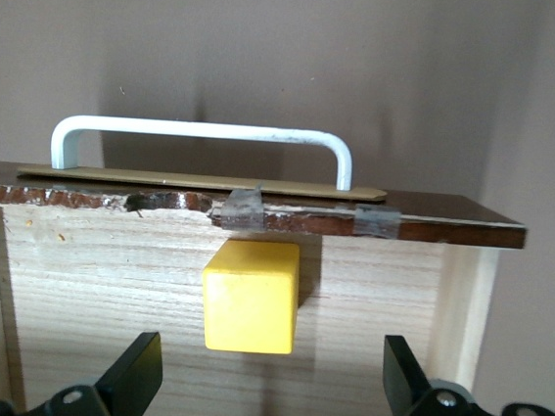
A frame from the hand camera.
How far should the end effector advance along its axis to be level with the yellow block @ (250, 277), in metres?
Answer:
roughly 0.039 metres
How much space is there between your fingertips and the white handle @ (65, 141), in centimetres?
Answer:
roughly 15.9 centimetres
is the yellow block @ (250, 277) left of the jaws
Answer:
yes
